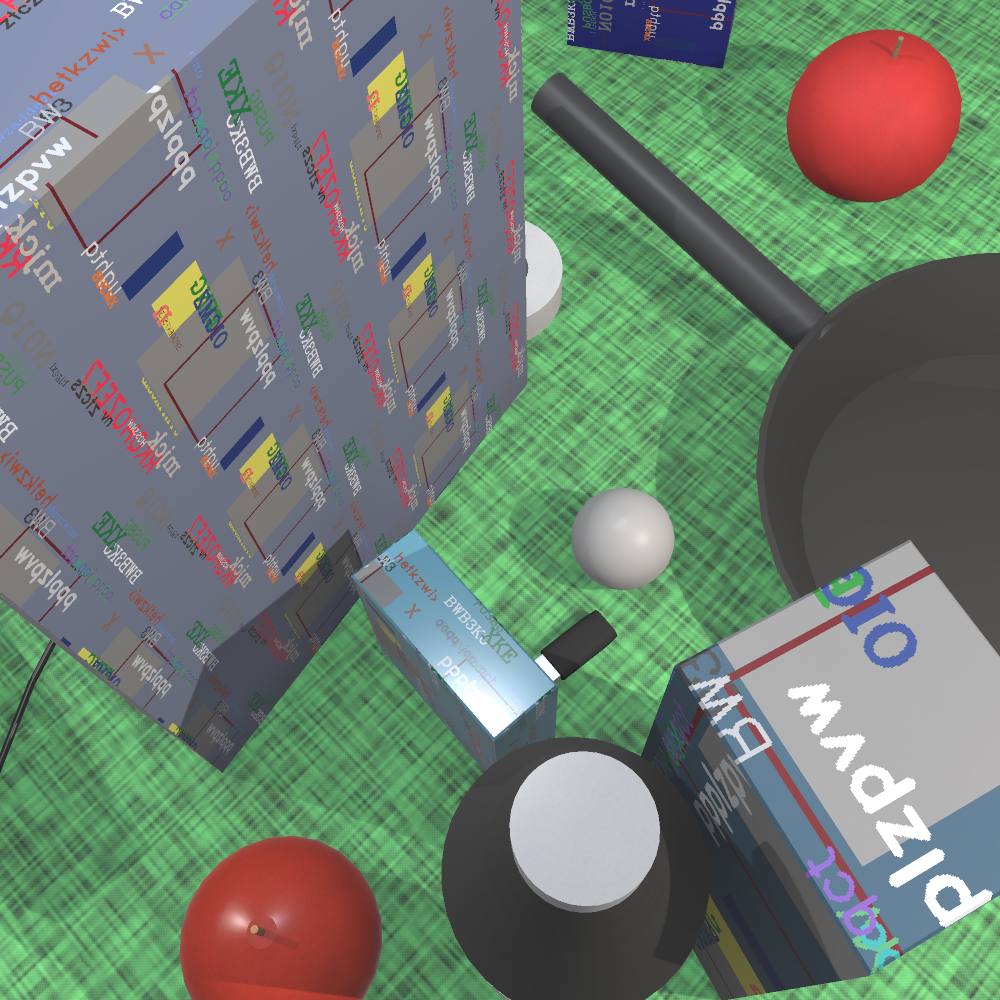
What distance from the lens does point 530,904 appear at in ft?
0.778

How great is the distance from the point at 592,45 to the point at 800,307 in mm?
232

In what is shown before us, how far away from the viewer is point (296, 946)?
34.9 centimetres

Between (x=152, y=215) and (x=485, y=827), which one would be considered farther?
(x=485, y=827)

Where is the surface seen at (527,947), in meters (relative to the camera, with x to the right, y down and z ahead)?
(0.006, 0.102, 0.246)

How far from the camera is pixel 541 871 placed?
213mm

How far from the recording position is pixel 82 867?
422mm

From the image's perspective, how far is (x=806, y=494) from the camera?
1.570ft

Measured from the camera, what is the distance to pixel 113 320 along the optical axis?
241 millimetres

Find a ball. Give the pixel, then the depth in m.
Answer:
(622, 538), 0.432 m

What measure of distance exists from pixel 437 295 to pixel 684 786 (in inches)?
7.30

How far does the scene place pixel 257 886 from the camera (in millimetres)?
358

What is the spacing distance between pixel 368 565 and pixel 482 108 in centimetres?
15.8

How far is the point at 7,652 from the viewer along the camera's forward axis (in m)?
0.462

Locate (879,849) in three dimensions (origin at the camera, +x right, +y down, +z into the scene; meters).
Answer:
(0.080, 0.074, 0.228)

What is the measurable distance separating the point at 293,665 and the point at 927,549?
0.896ft

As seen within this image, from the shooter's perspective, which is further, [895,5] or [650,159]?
[895,5]

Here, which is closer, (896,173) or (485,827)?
(485,827)

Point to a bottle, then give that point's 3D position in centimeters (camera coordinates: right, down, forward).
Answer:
(575, 866), at (1.5, 7.2, 21.3)
